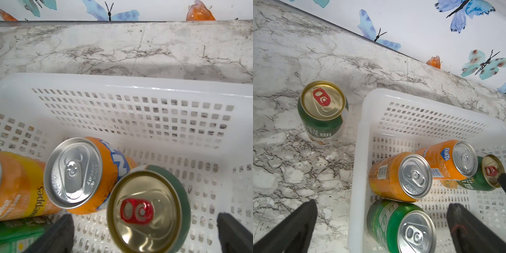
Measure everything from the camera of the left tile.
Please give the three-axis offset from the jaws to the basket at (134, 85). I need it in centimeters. left 0.9 centimetres, up 4.9 centimetres, forward 11.1 centimetres
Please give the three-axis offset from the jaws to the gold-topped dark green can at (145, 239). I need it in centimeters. right 0.2 centimetres, down 2.2 centimetres, forward 0.6 centimetres
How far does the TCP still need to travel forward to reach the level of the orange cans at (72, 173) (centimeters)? 4.4 centimetres
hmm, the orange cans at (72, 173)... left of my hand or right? left
